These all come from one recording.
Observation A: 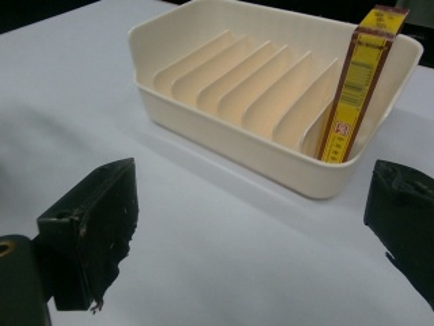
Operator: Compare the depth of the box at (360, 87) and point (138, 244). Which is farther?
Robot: Point (138, 244).
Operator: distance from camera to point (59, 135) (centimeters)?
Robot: 32 cm.
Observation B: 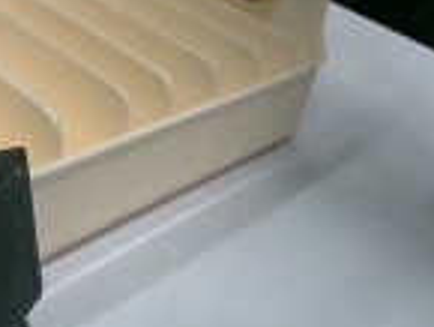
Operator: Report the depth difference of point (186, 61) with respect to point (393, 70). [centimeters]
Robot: -17 cm.
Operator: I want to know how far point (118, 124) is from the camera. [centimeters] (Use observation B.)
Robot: 25 cm.
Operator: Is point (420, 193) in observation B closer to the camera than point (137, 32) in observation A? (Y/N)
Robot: N.
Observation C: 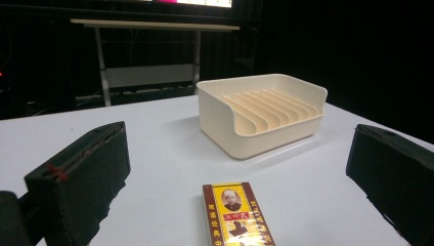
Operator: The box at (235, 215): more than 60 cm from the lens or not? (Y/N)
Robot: N.
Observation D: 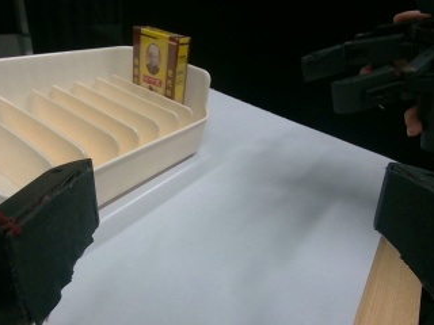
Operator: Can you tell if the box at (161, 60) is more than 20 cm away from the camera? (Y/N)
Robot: Y.
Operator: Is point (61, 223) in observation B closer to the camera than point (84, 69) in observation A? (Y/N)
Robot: Y.
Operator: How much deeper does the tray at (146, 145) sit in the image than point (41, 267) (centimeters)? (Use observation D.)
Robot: 19 cm.
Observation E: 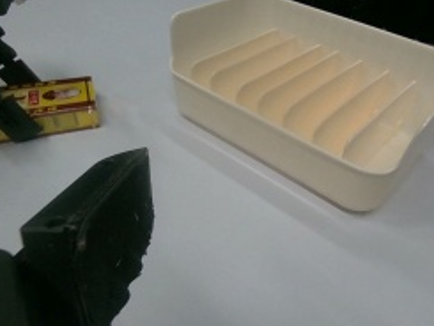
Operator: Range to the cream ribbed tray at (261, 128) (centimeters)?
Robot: 30 cm.
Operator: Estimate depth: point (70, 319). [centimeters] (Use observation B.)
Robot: 23 cm.
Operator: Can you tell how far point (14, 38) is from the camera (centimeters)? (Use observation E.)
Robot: 52 cm.
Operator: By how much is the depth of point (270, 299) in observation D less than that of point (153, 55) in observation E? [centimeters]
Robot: 28 cm.
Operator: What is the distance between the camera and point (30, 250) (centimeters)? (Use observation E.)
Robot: 7 cm.
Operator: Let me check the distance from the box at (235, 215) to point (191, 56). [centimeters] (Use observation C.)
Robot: 212 cm.
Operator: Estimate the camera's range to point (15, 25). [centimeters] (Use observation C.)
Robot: 149 cm.
